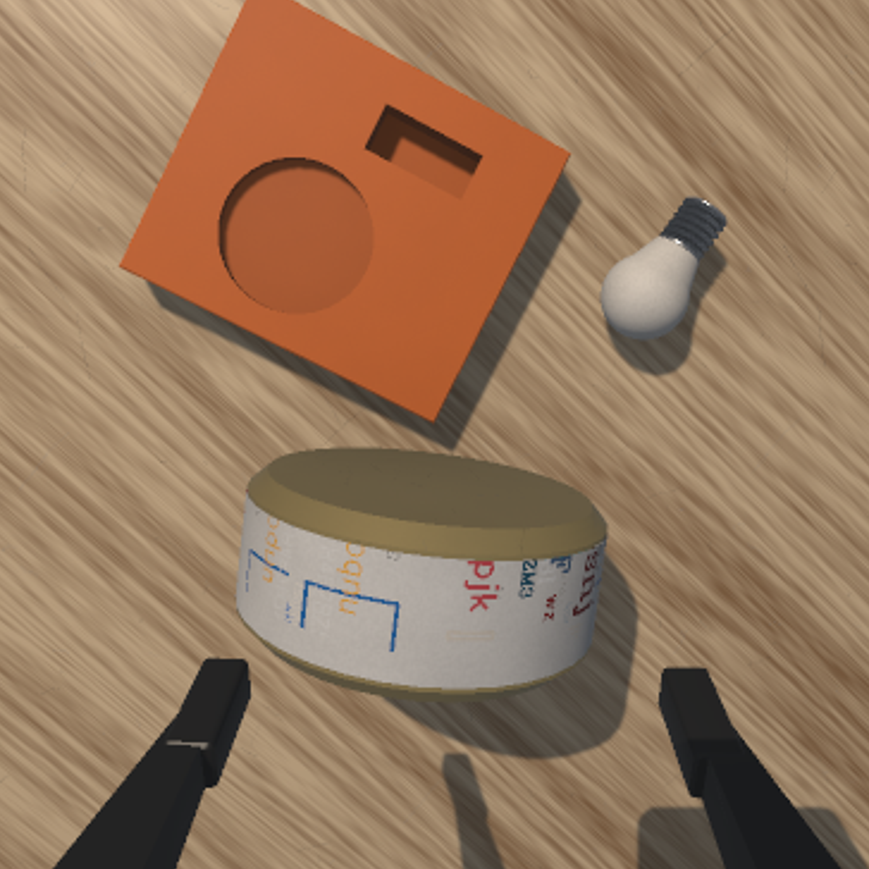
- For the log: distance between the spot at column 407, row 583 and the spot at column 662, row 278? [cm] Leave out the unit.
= 10.9
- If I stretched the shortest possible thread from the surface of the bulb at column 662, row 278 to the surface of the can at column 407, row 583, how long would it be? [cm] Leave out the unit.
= 4.5
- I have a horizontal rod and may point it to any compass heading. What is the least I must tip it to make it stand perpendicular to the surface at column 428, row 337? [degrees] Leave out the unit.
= 90
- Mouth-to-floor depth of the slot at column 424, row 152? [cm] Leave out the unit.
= 1.0
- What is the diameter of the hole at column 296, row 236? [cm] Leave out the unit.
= 4.1
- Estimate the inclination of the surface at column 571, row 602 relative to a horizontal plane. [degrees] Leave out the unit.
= 45
